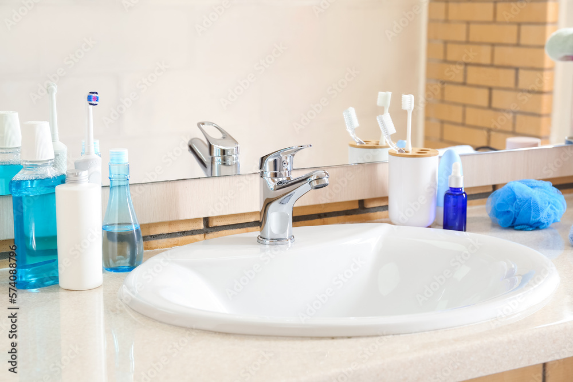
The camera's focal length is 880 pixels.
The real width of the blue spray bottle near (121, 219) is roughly 44 millimetres.
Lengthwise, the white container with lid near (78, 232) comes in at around 145 millimetres.
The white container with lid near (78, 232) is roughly 51 millimetres across.
